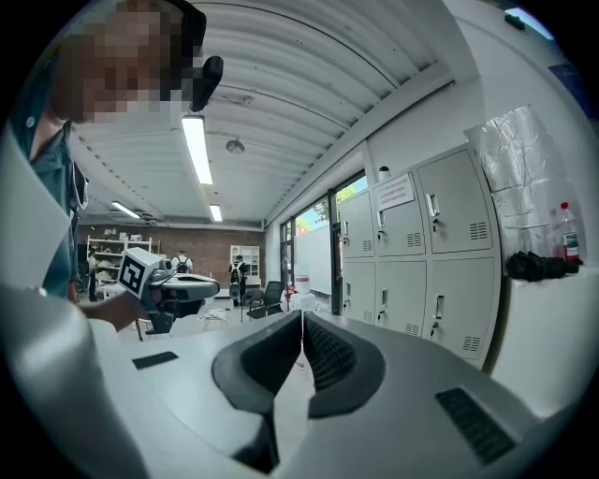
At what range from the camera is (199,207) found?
3719 mm

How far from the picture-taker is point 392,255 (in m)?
0.697

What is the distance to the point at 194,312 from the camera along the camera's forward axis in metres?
0.250

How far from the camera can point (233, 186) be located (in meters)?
2.827

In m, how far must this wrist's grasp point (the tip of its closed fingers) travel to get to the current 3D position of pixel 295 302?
2.287

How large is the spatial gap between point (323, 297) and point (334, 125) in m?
2.820

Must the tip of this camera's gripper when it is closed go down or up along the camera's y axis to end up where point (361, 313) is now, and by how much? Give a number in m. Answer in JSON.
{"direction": "down", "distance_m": 0.443}

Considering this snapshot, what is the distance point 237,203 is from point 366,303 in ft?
12.725

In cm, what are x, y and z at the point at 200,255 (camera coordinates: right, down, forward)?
(-355.7, 55.1, 443.8)

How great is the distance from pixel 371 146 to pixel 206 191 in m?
3.374

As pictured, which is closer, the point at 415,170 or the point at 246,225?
the point at 415,170

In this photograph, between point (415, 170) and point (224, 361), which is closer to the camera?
point (224, 361)

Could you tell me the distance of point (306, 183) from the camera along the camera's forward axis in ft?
8.222

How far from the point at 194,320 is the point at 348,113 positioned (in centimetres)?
470.4

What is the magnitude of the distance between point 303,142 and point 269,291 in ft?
8.912

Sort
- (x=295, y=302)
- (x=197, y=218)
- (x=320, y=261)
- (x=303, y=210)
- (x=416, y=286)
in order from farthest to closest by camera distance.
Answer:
(x=197, y=218) > (x=303, y=210) > (x=320, y=261) > (x=295, y=302) > (x=416, y=286)

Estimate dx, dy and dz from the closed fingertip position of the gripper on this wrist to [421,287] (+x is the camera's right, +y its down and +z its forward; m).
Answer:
(0.584, 0.172, 0.424)

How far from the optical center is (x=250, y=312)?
2.443 metres

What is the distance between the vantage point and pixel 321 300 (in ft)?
8.857

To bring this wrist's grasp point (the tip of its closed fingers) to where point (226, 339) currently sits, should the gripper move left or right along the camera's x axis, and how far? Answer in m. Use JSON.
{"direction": "left", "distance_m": 0.028}

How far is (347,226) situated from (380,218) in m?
0.288

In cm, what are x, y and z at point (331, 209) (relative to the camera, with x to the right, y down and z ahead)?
(54.9, -54.6, 238.8)

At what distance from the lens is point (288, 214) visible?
398.2cm

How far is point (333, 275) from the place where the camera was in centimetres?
224.7

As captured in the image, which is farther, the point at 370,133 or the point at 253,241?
the point at 253,241

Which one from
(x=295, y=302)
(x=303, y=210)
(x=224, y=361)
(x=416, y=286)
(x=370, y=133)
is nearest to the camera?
(x=224, y=361)

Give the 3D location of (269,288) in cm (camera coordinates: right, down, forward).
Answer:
(-64.6, 100.1, 281.4)
